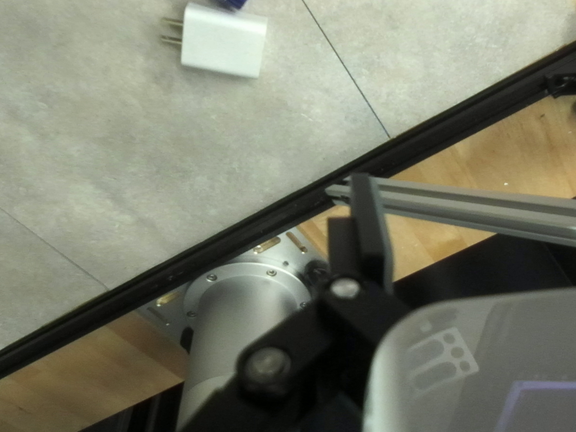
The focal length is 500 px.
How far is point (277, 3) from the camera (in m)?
0.339
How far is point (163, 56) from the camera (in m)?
0.354
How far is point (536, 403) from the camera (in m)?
0.066
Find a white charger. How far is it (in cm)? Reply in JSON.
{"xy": [223, 36], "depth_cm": 32.3}
